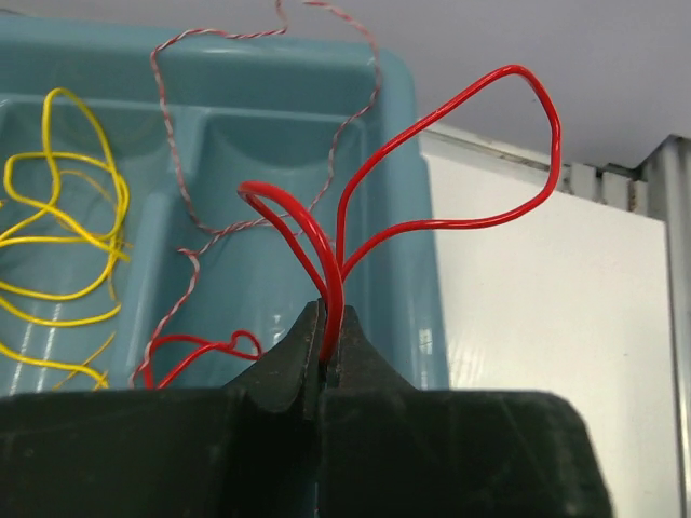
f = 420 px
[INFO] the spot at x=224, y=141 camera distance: 0.277m
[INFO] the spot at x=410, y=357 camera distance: 0.181m
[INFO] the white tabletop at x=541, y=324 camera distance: 0.290m
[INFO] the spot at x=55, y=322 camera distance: 0.245m
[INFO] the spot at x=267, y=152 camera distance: 0.294m
